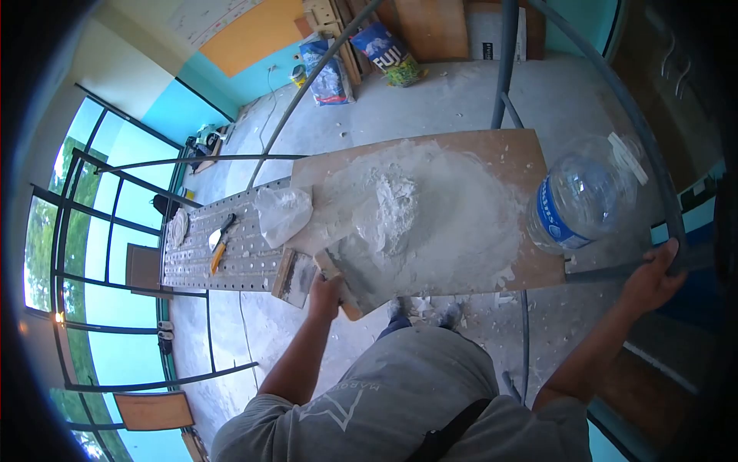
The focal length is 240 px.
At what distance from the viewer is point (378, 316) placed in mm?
1383

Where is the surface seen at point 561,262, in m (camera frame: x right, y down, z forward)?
(0.455, 0.071, 0.433)

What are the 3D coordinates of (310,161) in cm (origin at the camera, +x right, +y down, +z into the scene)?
(-20.5, -22.9, 71.4)

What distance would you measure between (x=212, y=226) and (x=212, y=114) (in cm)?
217.0

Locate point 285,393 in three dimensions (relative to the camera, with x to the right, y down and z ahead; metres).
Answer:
(-0.173, 0.312, 0.360)

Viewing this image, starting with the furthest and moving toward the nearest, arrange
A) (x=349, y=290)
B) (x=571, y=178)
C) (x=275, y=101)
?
(x=275, y=101), (x=349, y=290), (x=571, y=178)

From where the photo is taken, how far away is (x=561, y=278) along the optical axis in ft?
1.41

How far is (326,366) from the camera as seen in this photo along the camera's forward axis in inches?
56.19

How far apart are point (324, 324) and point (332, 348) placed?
116.3cm

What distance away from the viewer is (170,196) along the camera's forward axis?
1.04 meters

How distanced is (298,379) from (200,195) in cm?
265.2

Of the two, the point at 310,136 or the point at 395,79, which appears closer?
the point at 395,79

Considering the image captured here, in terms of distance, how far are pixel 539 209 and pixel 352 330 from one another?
132.6 centimetres

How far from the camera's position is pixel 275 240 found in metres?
0.64

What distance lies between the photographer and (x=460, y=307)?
1.25m

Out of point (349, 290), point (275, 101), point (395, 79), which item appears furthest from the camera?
point (275, 101)

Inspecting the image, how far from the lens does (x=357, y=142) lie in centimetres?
172.9

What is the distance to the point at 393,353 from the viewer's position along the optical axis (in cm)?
34.2

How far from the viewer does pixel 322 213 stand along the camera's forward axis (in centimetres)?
65.7

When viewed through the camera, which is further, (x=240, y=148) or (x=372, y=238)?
(x=240, y=148)

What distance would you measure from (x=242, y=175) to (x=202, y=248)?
146.9 cm

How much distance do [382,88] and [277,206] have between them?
1625mm
